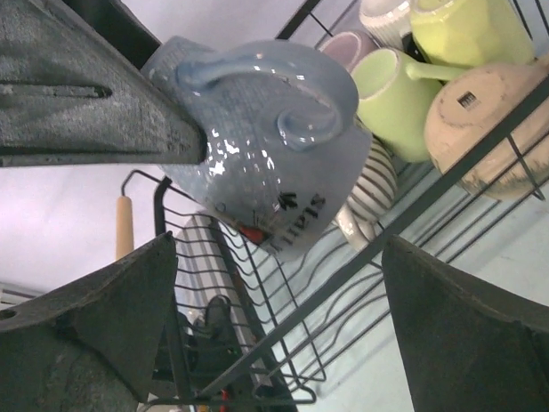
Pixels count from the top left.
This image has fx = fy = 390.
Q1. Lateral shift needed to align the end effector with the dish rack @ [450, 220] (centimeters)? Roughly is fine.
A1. Right 17 cm

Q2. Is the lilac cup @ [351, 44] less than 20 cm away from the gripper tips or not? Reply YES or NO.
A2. NO

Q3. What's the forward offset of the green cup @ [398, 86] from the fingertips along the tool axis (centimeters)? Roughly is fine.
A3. About 20 cm

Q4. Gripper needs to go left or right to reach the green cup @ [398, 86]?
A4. Right

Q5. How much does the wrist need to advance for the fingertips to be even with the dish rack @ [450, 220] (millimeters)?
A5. About 136 mm

